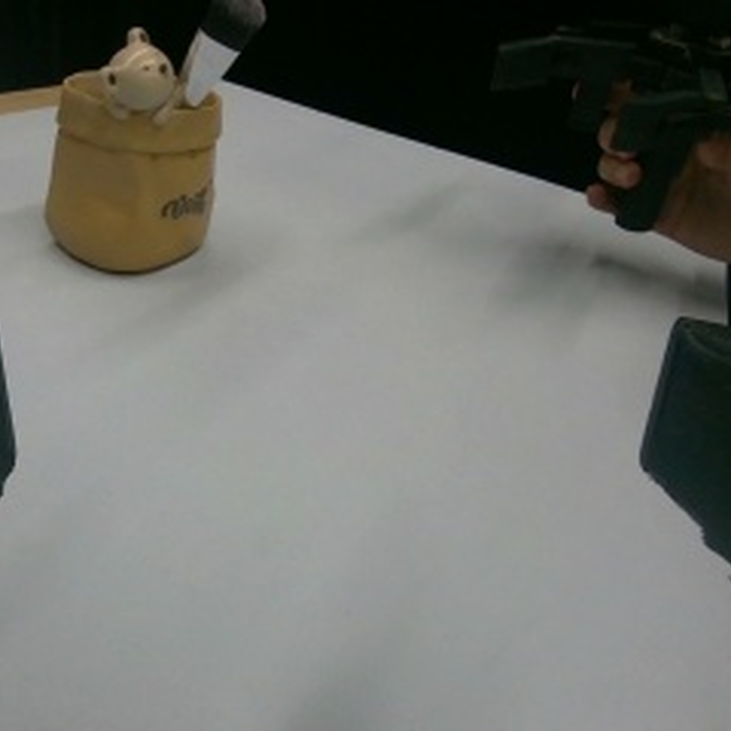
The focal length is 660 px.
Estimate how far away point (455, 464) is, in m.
0.25
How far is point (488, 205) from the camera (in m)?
0.52
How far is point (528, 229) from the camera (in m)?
0.48
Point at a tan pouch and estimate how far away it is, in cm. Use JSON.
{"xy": [129, 190], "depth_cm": 30.2}
